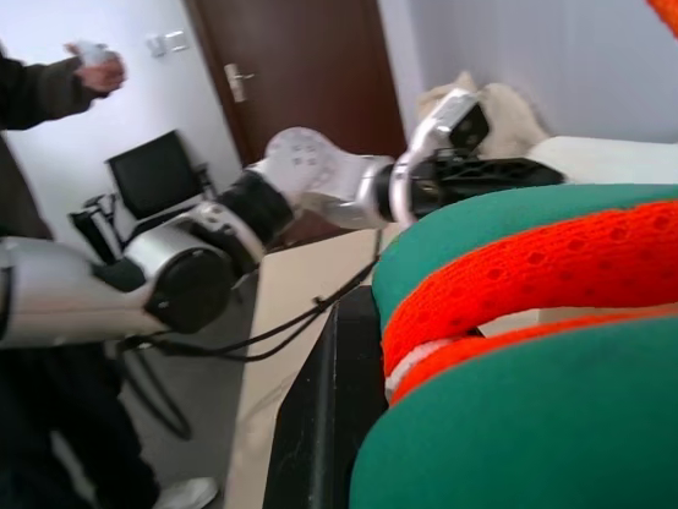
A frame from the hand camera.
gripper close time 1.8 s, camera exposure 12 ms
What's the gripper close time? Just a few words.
1.8 s
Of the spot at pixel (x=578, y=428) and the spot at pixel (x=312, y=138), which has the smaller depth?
The spot at pixel (x=578, y=428)
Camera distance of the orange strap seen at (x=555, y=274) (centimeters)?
6.3 centimetres
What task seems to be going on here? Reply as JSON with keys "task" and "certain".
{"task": "robot arms working at a table while someone stands nearby, exact task unclear", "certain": false}
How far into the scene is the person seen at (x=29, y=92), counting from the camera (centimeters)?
94.9 centimetres
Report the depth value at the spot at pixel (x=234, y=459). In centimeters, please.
38.0 centimetres
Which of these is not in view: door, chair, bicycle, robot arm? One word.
Bicycle
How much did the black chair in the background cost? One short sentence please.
The photo can't tell me what the chair cost.
